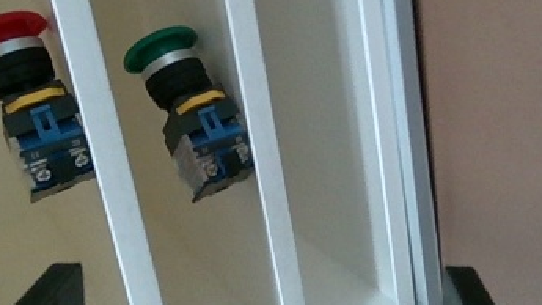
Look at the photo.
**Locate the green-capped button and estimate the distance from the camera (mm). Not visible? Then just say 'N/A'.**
189,112, 275 mm

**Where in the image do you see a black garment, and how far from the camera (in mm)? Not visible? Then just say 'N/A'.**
N/A

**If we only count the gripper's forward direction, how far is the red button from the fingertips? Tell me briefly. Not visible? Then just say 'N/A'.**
98 mm.

